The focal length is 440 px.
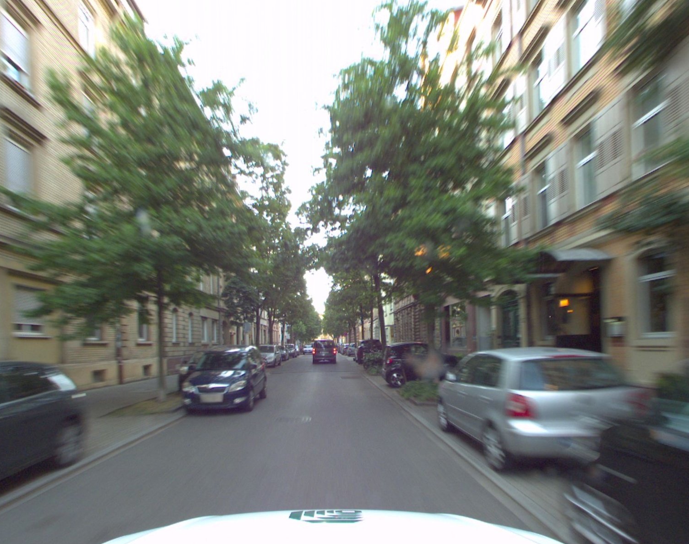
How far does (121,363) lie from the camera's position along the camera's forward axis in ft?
54.8

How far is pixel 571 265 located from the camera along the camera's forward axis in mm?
12542

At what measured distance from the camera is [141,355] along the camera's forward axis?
61.5 feet

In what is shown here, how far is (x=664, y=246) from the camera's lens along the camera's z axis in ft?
28.0

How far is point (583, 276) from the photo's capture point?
1250 centimetres

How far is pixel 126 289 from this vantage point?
979 centimetres

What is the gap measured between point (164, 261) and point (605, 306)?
1128 cm

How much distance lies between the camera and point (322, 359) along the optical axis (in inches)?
1314

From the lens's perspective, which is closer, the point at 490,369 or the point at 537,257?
the point at 490,369

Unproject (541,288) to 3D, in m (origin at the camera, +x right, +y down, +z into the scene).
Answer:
(6.18, 0.60, 14.48)

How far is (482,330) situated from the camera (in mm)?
20919

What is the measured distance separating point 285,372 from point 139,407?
49.3 ft

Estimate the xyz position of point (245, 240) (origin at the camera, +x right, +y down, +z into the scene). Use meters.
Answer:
(-2.57, -0.75, 11.47)

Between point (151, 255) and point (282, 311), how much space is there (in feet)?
121

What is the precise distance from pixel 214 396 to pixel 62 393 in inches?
168

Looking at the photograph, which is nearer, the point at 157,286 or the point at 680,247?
the point at 680,247

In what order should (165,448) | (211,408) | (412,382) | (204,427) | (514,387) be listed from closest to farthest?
1. (514,387)
2. (165,448)
3. (204,427)
4. (211,408)
5. (412,382)

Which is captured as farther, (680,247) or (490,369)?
(680,247)

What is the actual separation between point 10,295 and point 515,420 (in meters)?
12.9

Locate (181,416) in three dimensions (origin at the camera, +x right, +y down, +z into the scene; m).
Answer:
(-3.78, 3.29, 9.67)

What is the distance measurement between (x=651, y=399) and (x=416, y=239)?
724cm

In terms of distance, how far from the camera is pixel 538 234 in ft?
46.8

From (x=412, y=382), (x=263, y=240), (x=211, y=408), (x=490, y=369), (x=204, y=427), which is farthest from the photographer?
(x=412, y=382)
